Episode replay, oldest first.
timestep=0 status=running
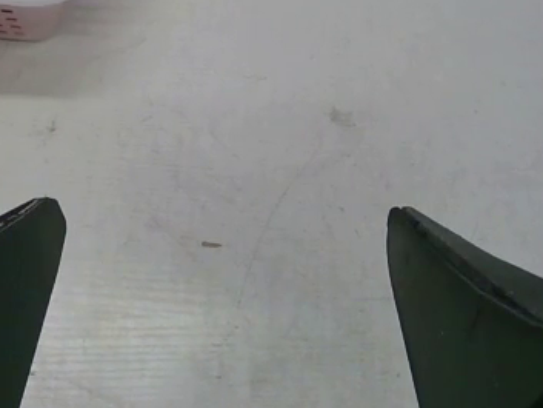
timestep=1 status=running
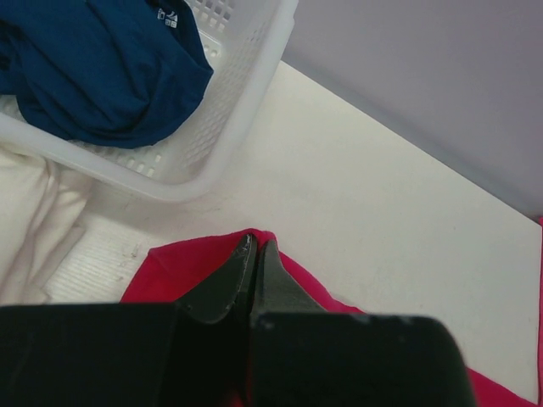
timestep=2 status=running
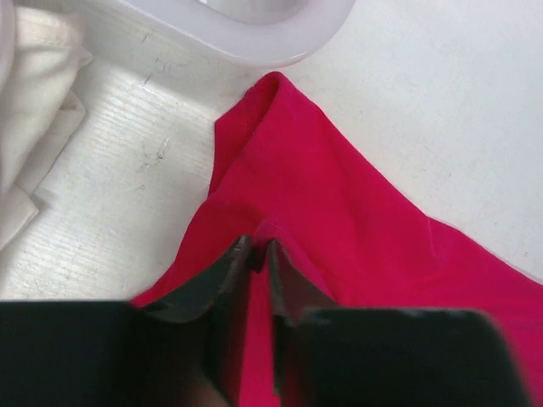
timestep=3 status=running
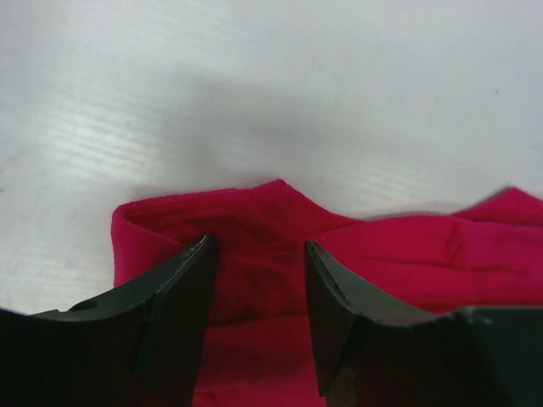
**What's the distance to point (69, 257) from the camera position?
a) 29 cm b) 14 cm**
b) 14 cm

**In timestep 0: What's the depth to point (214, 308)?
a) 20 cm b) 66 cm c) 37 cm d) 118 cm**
c) 37 cm

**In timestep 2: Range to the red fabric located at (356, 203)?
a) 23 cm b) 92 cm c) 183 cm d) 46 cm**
a) 23 cm

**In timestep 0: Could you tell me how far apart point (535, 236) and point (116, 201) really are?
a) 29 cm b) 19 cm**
a) 29 cm

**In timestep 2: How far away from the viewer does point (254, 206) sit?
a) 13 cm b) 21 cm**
b) 21 cm

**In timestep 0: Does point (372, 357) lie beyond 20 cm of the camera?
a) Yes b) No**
a) Yes

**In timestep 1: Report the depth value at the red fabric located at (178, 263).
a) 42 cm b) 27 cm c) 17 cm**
b) 27 cm

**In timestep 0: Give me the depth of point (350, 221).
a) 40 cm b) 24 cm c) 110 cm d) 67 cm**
a) 40 cm

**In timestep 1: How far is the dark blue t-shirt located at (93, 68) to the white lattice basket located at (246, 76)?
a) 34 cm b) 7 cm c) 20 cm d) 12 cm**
d) 12 cm

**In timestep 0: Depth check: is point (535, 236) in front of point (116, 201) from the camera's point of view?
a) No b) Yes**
a) No

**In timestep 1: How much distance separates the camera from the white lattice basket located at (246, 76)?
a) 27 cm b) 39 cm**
a) 27 cm

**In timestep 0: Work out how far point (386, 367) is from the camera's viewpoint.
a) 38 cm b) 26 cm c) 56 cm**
a) 38 cm

